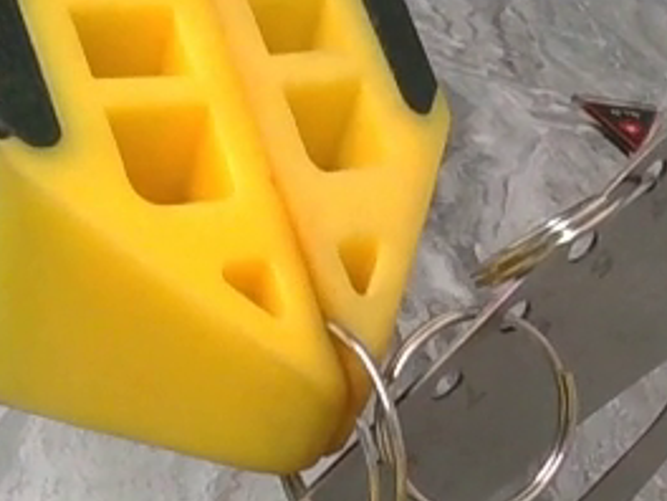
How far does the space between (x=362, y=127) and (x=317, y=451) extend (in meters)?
0.036

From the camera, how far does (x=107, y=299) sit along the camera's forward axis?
92 mm

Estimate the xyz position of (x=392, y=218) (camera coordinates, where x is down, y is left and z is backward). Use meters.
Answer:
(-0.003, -0.006, -0.102)

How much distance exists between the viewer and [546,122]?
0.645m

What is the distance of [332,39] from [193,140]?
0.073 feet

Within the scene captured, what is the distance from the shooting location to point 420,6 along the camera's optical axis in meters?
0.745

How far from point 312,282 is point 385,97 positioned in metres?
0.025

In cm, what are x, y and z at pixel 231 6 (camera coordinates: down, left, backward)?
(-2.5, 1.0, -10.4)

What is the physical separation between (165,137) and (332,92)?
0.064 feet

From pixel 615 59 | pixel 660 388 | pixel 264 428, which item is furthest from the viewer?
pixel 615 59

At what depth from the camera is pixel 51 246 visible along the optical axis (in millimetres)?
90

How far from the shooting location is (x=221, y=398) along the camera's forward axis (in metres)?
0.095

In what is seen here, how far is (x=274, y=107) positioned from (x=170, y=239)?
0.064 feet

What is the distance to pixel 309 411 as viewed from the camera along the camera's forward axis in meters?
0.093

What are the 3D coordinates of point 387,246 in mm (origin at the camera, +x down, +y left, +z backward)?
(0, -6, -101)

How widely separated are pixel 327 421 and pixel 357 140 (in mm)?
33

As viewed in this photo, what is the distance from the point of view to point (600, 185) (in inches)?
23.62

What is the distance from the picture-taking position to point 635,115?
2.146 ft

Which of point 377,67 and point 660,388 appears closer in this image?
point 377,67

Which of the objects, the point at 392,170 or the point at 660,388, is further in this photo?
the point at 660,388

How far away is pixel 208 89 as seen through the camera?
0.098 metres

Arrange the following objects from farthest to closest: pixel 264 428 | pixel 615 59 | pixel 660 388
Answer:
pixel 615 59, pixel 660 388, pixel 264 428

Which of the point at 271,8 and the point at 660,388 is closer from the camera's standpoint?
the point at 271,8
